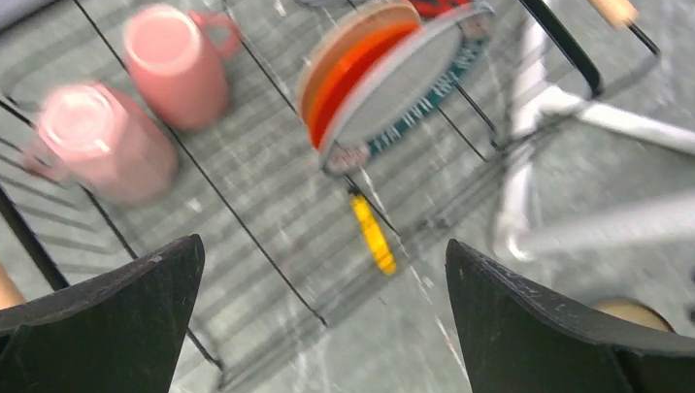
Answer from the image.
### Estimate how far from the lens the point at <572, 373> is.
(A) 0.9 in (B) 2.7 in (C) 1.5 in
(B)

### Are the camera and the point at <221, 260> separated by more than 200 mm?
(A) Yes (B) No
(A)

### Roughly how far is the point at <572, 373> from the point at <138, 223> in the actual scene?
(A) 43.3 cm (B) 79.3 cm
(A)

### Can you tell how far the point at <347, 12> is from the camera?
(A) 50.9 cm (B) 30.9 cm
(A)

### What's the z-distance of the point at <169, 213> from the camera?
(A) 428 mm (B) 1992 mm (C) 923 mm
(A)

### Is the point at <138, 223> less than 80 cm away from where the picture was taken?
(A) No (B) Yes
(B)

